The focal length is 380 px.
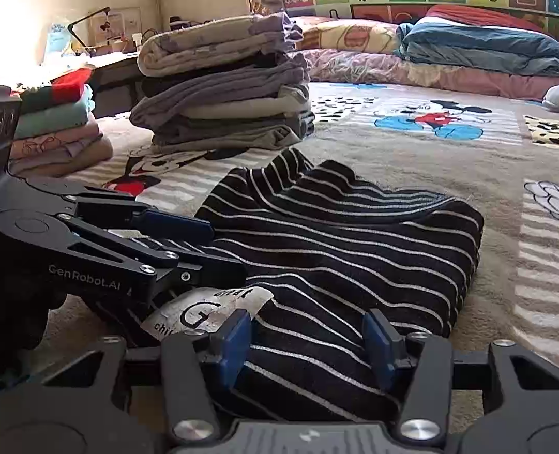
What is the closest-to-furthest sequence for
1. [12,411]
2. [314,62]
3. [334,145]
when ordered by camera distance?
[12,411] < [334,145] < [314,62]

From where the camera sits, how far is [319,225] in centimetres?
23.2

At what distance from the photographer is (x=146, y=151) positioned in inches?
23.86

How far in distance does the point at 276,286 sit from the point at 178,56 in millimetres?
513

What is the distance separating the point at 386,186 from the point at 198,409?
0.33 metres

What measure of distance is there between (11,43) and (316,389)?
2070mm

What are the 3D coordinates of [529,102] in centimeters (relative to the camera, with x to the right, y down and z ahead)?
(66.9, -33.9, 84.3)

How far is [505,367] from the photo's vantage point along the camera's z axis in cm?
6.6

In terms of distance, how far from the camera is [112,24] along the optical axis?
179.6cm

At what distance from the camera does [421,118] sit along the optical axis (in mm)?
641

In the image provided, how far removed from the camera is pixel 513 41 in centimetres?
92.3

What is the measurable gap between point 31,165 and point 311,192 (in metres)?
0.50

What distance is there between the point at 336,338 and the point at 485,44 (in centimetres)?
119.7

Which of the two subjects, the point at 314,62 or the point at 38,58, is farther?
the point at 38,58

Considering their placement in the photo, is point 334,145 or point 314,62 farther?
point 314,62

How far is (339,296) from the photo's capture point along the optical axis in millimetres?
147

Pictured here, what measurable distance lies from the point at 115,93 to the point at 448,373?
2.13m

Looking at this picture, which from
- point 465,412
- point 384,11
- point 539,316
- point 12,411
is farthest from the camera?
point 384,11

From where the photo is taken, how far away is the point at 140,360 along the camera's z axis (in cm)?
8.6

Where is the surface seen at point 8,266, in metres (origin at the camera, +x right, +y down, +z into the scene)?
(-0.116, 0.017, 0.134)

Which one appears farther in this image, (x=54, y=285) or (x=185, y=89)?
(x=185, y=89)

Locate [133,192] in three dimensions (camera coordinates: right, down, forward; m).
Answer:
(-0.168, -0.039, 0.418)

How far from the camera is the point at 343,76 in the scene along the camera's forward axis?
119.6cm
